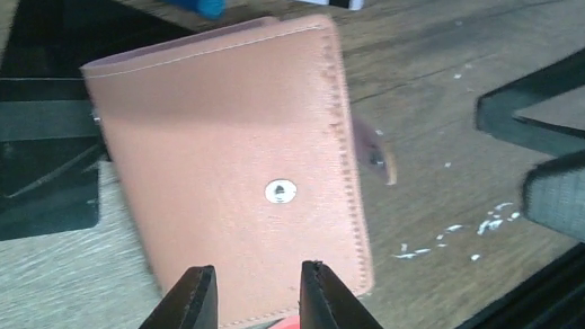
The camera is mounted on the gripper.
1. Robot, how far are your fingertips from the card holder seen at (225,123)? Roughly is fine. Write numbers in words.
two inches
